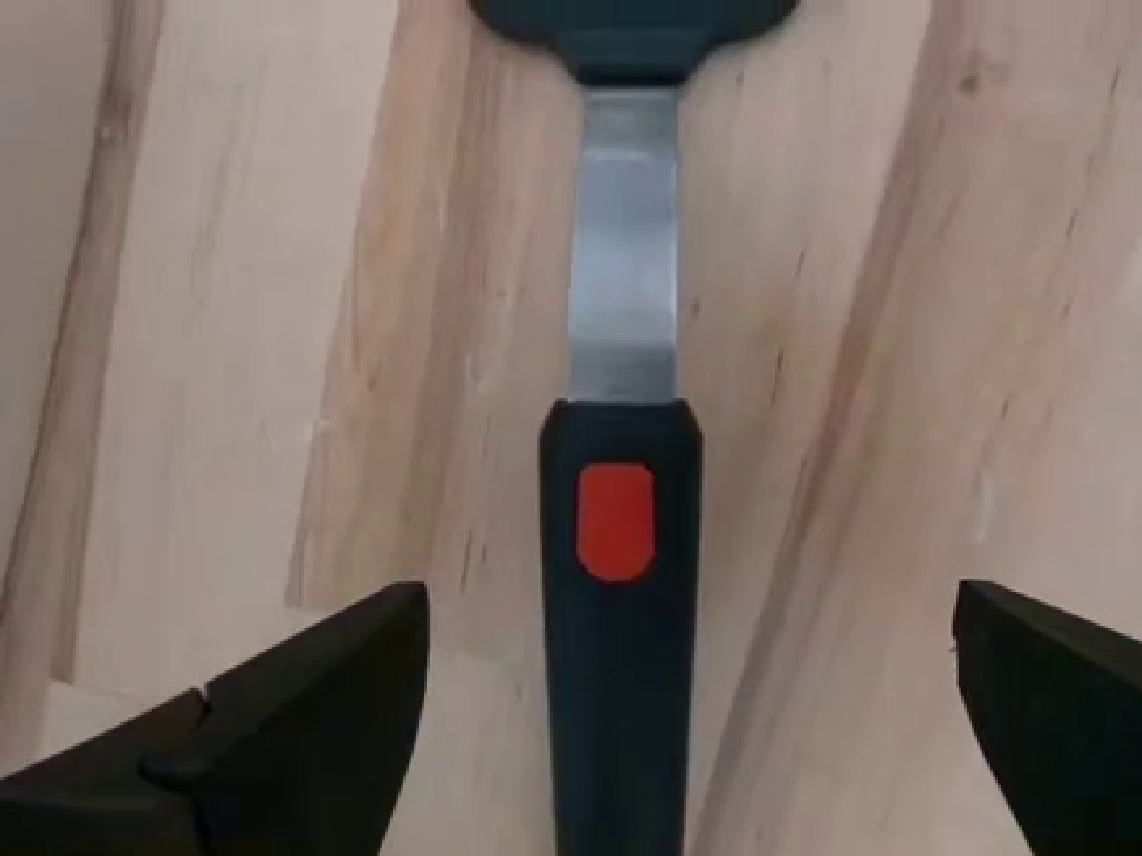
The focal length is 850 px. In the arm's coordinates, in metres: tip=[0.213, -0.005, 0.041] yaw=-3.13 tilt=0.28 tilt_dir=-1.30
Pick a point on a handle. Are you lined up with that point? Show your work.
Handle: at (622, 448)
Spot straight below the gripper: (695, 582)
Error right in the image ~ -0.012 m
Error up in the image ~ 0.022 m
Image right, in the arm's axes = (cos(yaw), sin(yaw)) = (cos(-3.13), sin(-3.13)) = (-1.000, -0.012)
Image up, in the arm's axes = (-sin(yaw), cos(yaw)) = (0.012, -1.000)
Move = error right * image right + error up * image up = -0.012 * (-1.000, -0.012) + 0.022 * (0.012, -1.000) = (0.012, -0.022) m
Goal = tip + move = (0.213, -0.005) + (0.012, -0.022) = (0.225, -0.027) m
Distance to move = sqrt(0.012**2 + (-0.022)**2) = 0.025 m
Lined up (within 0.02 m)? 0.025 >= 0.02, so no
